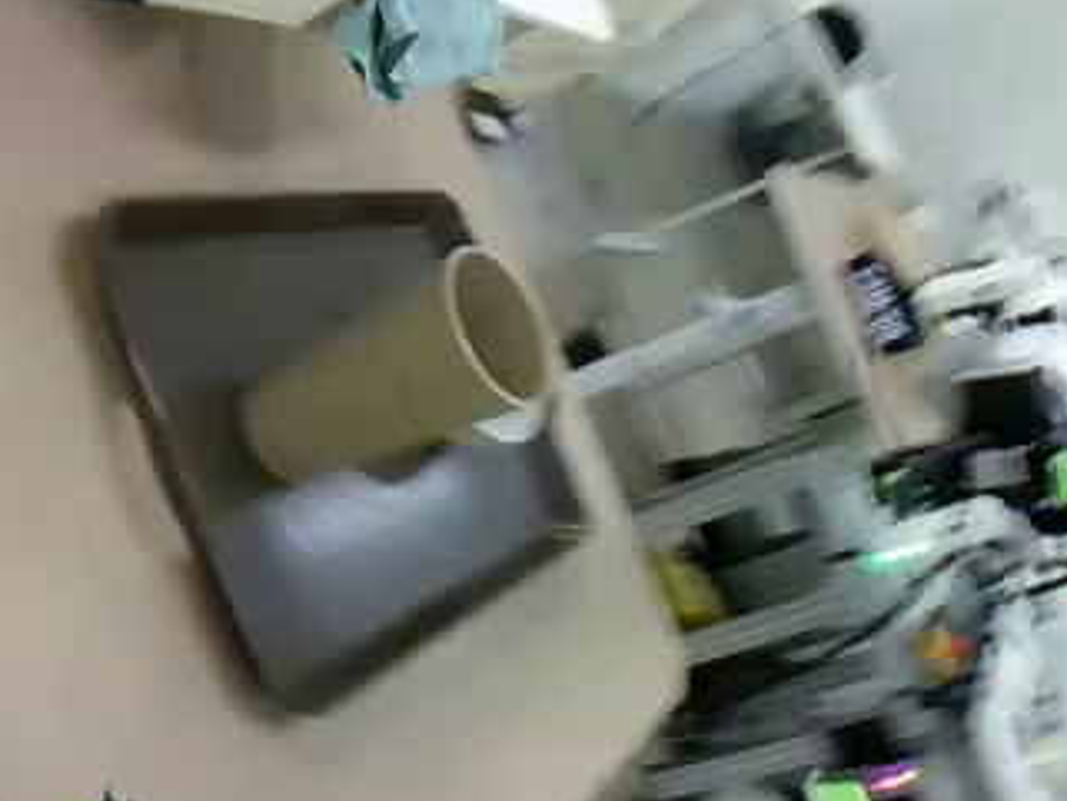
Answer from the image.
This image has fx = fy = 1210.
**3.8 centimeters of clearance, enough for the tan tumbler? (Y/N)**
N

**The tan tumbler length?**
17 centimeters

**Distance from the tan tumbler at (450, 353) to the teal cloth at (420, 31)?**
27 centimeters

